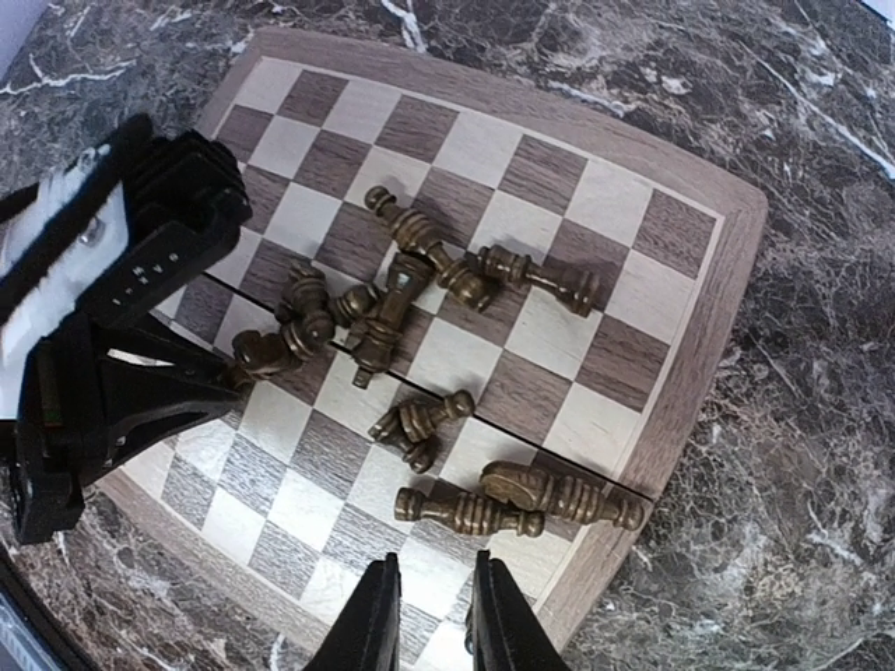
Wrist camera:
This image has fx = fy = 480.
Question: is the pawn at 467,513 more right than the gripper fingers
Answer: yes

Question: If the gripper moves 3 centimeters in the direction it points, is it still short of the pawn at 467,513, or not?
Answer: yes

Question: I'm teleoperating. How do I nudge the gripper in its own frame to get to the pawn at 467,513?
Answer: 1.2 centimeters right, then 4.6 centimeters down, then 6.4 centimeters forward

